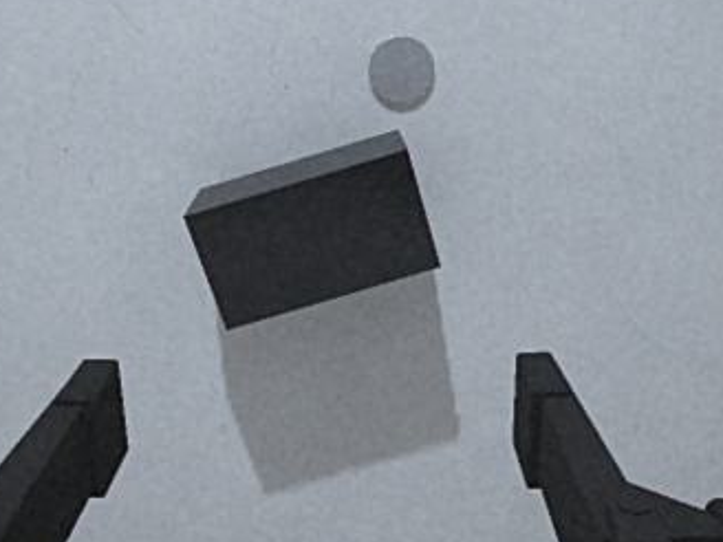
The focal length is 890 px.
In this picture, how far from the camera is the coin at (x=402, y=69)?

28.8 cm

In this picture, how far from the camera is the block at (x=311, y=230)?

26.6 cm

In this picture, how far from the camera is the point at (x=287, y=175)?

27.6 cm

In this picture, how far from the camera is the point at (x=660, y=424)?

33.3 cm

